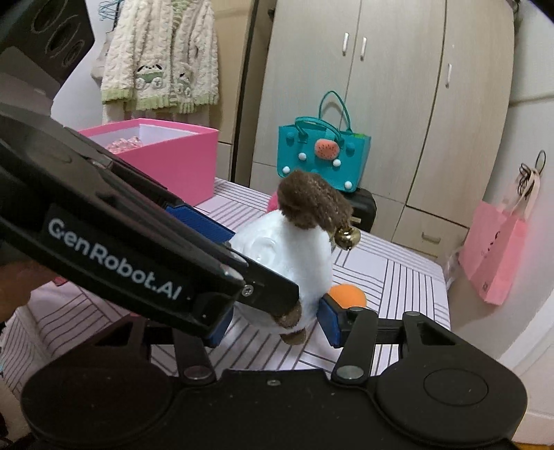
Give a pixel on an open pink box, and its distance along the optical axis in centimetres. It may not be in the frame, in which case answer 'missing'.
<166, 156>, 28 centimeters
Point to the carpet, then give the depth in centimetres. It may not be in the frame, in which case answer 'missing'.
missing
